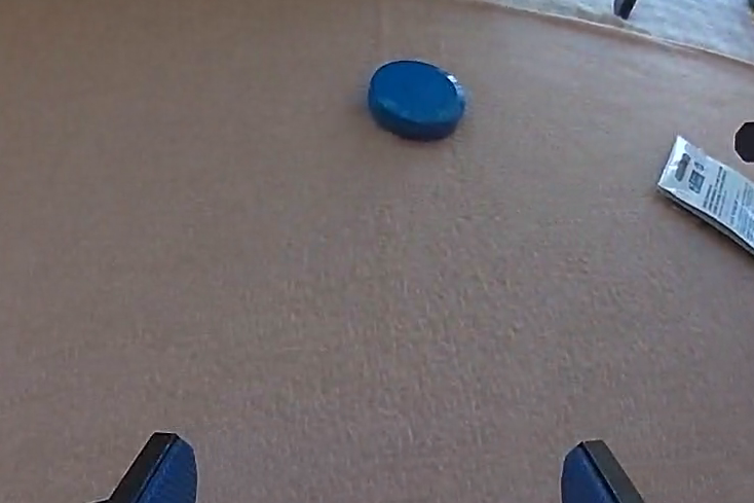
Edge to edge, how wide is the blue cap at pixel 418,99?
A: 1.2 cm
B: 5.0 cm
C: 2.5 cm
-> B
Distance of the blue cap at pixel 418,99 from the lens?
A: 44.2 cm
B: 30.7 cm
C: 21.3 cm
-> B
